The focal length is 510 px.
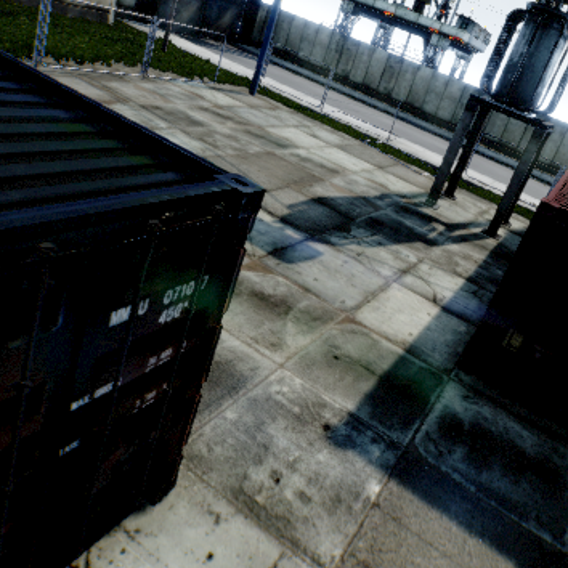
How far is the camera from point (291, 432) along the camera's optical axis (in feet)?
20.0

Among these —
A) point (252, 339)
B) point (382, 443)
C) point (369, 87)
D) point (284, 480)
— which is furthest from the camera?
point (369, 87)

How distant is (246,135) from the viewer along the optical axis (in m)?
16.3

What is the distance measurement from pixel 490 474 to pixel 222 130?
1279cm

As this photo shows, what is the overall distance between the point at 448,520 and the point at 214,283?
12.2 ft

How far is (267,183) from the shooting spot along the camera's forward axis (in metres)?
13.0

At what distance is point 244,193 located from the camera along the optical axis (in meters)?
3.54

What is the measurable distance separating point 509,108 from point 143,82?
1241 centimetres

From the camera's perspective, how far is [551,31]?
39.9ft

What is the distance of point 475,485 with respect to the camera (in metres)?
6.06

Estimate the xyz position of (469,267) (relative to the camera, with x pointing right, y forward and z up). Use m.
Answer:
(4.57, 12.06, 0.42)

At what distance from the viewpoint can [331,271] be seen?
32.0 feet

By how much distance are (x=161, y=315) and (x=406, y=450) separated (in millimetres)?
3921

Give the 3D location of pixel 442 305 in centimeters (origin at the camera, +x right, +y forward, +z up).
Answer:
(313, 984, -41)

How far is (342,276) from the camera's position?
973cm

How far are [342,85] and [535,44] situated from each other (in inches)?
1009

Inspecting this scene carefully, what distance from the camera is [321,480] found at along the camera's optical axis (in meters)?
5.63

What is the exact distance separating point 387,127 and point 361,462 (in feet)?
81.4

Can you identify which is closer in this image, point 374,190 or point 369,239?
point 369,239

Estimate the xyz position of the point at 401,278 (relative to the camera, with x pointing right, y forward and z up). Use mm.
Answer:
(2467, 10404, 136)

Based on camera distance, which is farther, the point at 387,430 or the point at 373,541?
the point at 387,430

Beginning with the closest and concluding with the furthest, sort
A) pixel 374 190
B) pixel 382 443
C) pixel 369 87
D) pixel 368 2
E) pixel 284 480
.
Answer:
pixel 284 480, pixel 382 443, pixel 374 190, pixel 369 87, pixel 368 2

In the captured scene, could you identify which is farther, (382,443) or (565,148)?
(565,148)
